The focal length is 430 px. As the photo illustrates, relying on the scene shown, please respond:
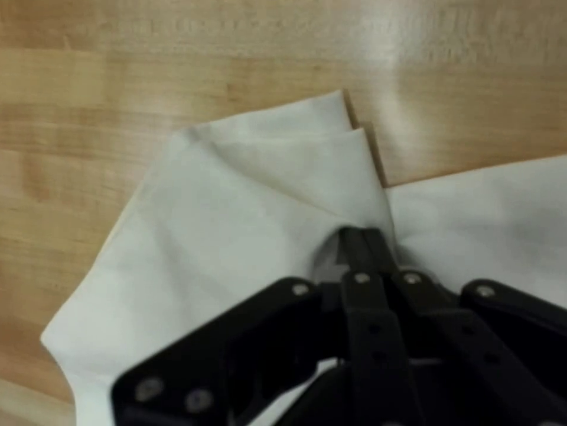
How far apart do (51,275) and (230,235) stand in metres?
0.124

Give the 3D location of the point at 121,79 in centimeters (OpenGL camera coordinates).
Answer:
(-7.3, 6.0, -19.6)

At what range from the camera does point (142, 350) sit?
0.208 metres

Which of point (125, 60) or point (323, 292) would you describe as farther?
point (125, 60)

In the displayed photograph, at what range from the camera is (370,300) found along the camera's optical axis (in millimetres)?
113

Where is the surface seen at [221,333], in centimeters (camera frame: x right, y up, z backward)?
(-1.4, -2.8, -10.0)

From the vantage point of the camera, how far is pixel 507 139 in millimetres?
148

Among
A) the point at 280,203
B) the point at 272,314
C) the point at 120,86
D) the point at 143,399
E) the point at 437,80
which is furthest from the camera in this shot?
the point at 120,86

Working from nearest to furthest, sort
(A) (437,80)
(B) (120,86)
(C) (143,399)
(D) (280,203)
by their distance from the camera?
(C) (143,399)
(A) (437,80)
(D) (280,203)
(B) (120,86)

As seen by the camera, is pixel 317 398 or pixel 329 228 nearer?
pixel 317 398

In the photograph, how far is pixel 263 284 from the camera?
7.20 inches

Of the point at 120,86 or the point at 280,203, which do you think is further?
the point at 120,86

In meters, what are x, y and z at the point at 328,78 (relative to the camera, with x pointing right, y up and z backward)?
(0.017, 0.051, -0.164)

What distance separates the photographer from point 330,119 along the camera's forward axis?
165 mm

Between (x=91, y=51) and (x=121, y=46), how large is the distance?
0.056 feet

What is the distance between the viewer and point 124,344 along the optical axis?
21.0 cm

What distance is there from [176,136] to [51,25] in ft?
0.273

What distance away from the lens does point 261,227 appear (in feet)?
0.586

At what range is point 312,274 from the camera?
176mm

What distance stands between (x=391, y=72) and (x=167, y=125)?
0.099 metres

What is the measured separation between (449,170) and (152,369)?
0.120 meters

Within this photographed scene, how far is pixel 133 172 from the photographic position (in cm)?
20.6
